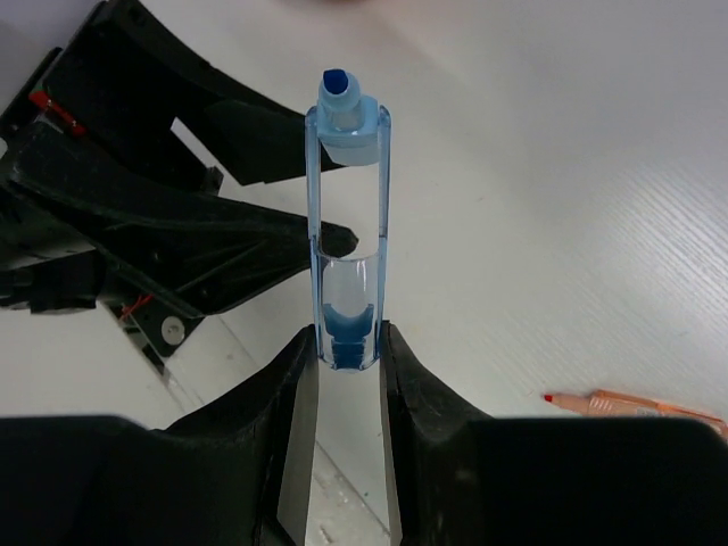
1. Could you check which is nearer to the camera, the light blue marker near x=347, y=120 or the spot at x=457, y=52?
The light blue marker near x=347, y=120
2. Estimate the distance between the camera and the spot at x=689, y=73.
Roughly 0.312 metres
3. How far does the spot at x=646, y=410 lie from the point of view of this shot?
Roughly 0.316 metres
4. How far is it from the light blue marker near x=347, y=120 over to the spot at x=498, y=261?
Roughly 0.252 metres
5. Which is closer to where the photo was taken from, the spot at x=286, y=457 or the spot at x=586, y=181?
The spot at x=286, y=457
6. Has the spot at x=535, y=191 got more than 0.7 metres of space between it and the camera? Write 1 for yes and 0 for no.
0
